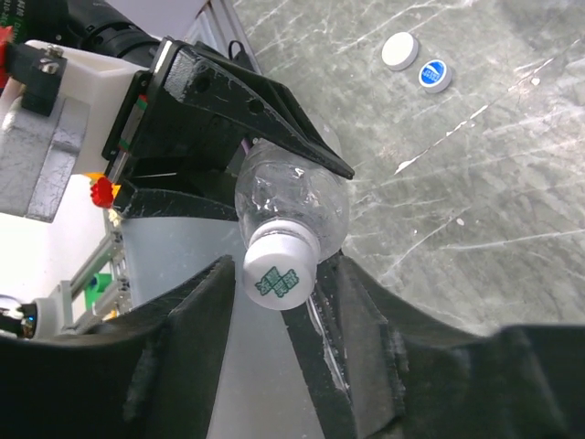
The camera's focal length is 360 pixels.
To avoid the white cap seen at (x=400, y=48), the gripper should sidestep left.
Carrying the bottle to the white cap seen at (x=400, y=48) means a horizontal move to the right in the frame.
The bottle is the target; the vertical direction the white cap seen at (x=400, y=48) needs to travel in the image is down.
the white cap seen at (x=400, y=48) is the destination; in depth from the camera, the bottle goes farther
